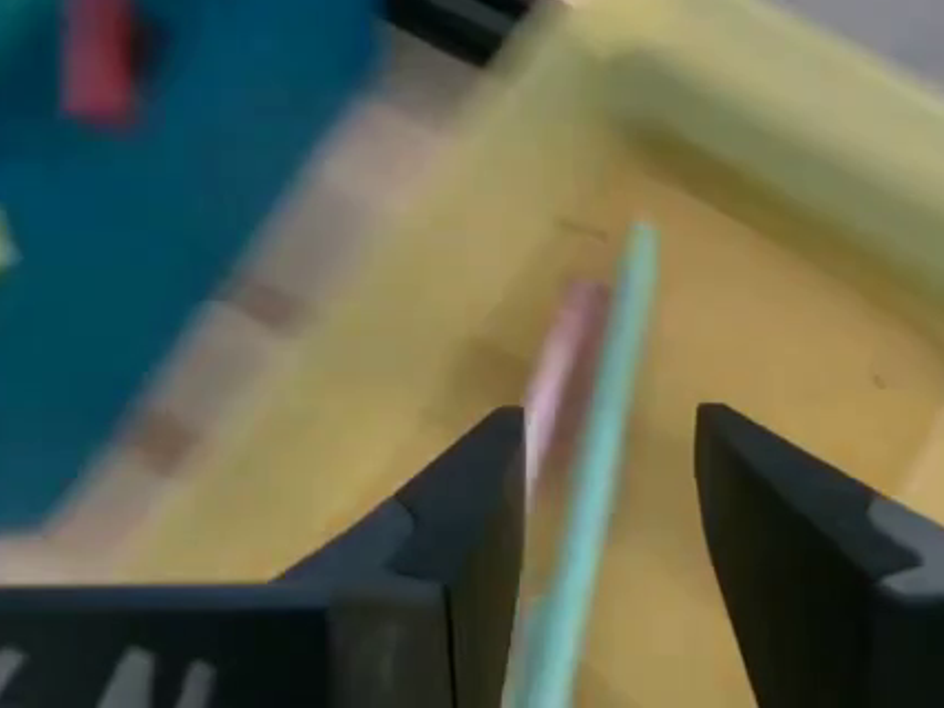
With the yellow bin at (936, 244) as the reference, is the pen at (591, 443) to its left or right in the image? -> left
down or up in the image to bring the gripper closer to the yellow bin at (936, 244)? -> up
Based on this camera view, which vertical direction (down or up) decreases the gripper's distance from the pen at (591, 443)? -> down
